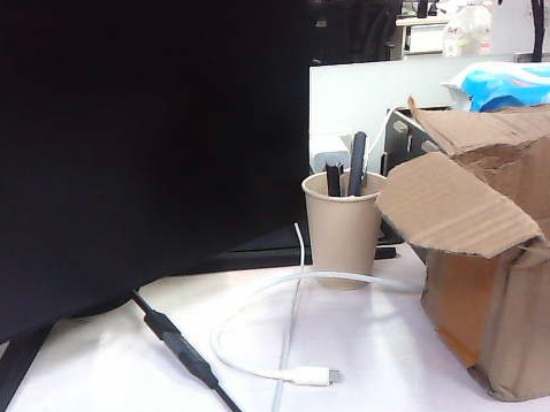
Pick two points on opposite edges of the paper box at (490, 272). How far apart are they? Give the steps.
Physical size ≈ 19.4 cm
Edges: (490, 113), (490, 391)
Size in the image = 391 - 113 = 278 px
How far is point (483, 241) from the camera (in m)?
0.268
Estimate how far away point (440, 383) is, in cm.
35.7
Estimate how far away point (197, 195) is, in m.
0.409
